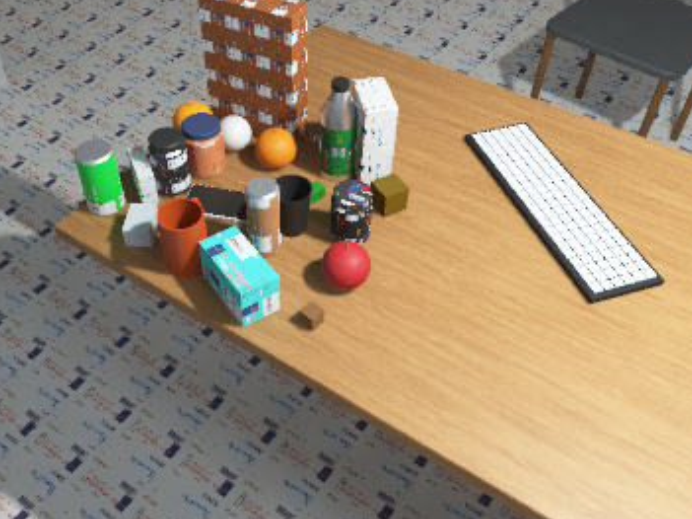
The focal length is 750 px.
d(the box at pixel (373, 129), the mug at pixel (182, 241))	0.38 metres
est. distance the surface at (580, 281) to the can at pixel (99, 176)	0.80 metres
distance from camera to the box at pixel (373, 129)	1.29 metres
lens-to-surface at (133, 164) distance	1.29 metres
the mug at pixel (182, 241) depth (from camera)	1.14 metres
